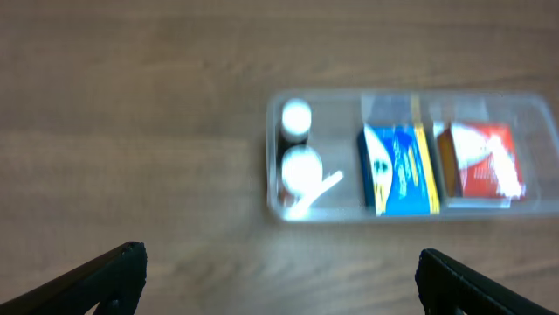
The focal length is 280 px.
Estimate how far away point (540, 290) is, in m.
0.355
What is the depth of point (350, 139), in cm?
39.8
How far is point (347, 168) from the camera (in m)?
0.385
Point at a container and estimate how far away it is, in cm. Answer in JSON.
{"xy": [346, 108], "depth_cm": 33.3}
